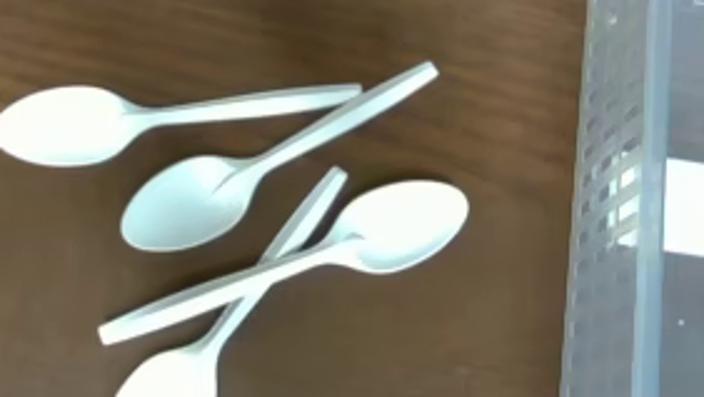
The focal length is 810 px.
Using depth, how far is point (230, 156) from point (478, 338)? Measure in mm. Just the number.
137
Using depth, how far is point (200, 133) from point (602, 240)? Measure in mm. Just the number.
177
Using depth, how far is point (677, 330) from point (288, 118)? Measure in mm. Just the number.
199
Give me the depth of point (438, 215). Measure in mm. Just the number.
369
